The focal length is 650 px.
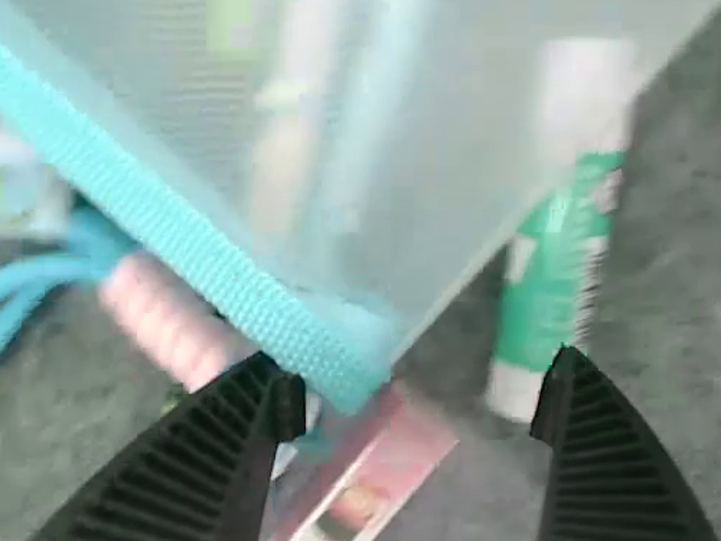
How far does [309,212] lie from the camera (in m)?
0.153

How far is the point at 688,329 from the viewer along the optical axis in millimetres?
163

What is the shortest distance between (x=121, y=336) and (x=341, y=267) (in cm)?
5.6

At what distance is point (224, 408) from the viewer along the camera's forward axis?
0.110 metres

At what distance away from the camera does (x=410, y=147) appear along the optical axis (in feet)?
0.500

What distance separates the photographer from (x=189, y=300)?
151 mm

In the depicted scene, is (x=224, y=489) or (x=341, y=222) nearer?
(x=224, y=489)

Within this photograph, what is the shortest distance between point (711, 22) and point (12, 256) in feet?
0.576

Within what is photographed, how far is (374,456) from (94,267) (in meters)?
0.078

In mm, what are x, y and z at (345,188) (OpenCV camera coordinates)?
(-4, -19, 153)

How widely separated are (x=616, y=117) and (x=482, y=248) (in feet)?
0.142

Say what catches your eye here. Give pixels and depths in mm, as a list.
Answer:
- glue stick [557, 292]: 142 mm

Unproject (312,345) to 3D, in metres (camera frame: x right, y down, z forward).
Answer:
(-0.010, 0.015, 0.129)

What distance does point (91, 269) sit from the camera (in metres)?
0.151

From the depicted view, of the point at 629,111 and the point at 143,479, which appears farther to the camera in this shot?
the point at 629,111

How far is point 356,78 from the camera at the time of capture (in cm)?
14.9

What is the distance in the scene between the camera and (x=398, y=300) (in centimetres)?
15.8
